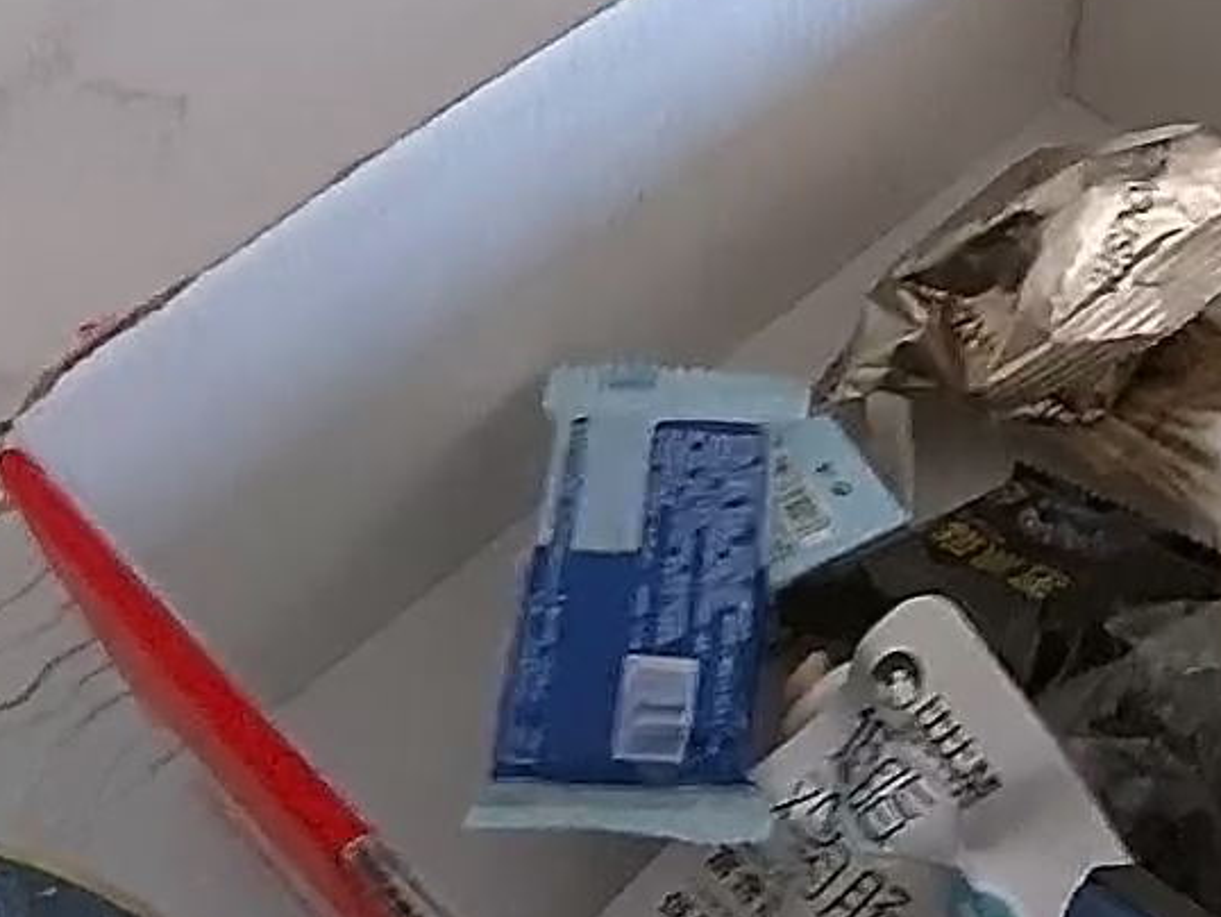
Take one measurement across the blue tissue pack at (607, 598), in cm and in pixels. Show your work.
Actual span: about 4.3 cm
Edges: (520, 590), (768, 615)
Span in pixels = sqrt((768 - 520)^2 + (615 - 590)^2) = 249 px
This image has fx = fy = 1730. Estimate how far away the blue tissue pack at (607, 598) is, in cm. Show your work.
Depth = focal length * actual span / span in pixels = 1730 * 4.3 / 249 = 29.9 cm
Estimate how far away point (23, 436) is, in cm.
25.5
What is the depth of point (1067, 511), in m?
0.312
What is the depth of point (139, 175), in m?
0.446
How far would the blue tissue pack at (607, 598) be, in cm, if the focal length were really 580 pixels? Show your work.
Depth = focal length * actual span / span in pixels = 580 * 4.3 / 249 = 10.0 cm
